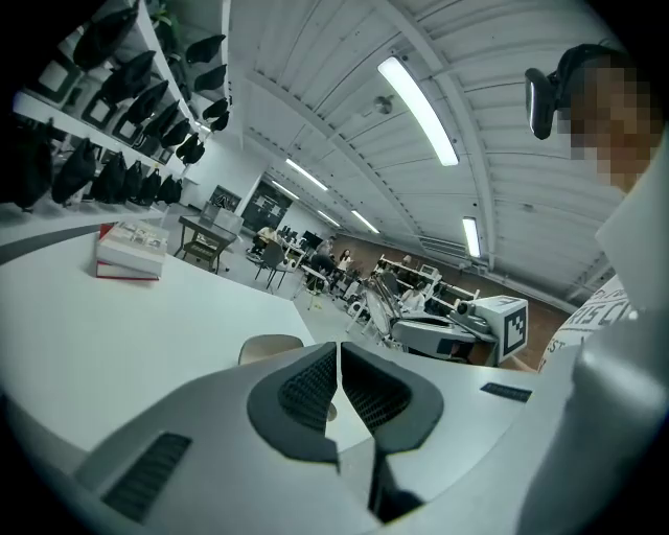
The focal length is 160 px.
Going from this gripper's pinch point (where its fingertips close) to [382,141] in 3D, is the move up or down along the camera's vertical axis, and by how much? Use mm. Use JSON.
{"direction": "up", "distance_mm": 1883}

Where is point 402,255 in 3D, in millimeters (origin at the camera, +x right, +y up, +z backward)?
(1960, 285, -4381)

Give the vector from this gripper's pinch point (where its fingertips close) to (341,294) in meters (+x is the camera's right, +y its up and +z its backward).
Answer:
(0.161, -0.809, -4.527)

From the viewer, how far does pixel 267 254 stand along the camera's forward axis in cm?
247.6

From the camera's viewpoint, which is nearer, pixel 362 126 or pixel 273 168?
pixel 362 126

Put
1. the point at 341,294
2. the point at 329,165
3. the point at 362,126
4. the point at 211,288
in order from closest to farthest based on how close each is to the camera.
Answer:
the point at 211,288 → the point at 362,126 → the point at 329,165 → the point at 341,294

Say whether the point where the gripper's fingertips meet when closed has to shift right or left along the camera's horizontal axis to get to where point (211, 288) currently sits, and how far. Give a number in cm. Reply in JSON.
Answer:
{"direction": "left", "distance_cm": 41.5}

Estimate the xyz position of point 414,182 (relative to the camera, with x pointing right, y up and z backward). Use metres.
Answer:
(1.383, 1.459, -2.418)

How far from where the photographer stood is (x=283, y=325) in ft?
1.671

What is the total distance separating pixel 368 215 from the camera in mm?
4583

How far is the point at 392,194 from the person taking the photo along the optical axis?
3076 millimetres

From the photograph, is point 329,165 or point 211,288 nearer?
point 211,288

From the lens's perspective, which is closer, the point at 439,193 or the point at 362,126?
the point at 362,126

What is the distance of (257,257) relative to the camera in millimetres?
3660

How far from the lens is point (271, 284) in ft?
9.233

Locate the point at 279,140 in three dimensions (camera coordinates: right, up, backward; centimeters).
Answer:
(-133.4, 298.2, -307.1)

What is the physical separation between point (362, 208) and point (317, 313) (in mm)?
3386

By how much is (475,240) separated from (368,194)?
2590mm

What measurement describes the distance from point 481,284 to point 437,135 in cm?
350.7

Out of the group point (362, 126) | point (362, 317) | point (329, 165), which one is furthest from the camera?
point (362, 317)

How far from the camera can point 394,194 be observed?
3110 millimetres

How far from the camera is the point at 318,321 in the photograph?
102.85 inches

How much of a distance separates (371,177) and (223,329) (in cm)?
316.7

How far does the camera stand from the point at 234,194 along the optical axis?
380.5cm

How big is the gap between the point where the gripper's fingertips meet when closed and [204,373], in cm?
27.5

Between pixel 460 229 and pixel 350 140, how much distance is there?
9.048ft

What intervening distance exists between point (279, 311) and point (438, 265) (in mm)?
4341
